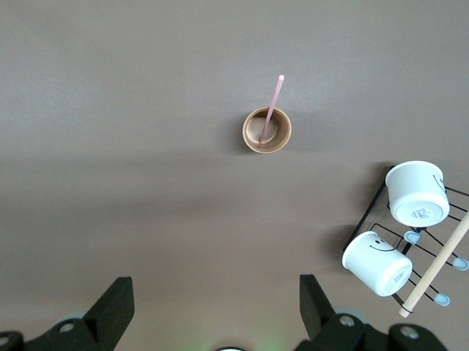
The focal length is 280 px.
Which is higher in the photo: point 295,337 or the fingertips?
The fingertips are higher in the photo.
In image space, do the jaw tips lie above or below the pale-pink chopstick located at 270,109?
In the frame, the jaw tips are below the pale-pink chopstick located at 270,109.
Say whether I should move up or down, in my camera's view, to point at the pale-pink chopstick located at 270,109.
I'd say up.
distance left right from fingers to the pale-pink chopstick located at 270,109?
For the pale-pink chopstick located at 270,109: 7.2 centimeters to the right.
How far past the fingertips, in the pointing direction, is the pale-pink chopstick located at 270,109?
It's 33.2 centimeters.
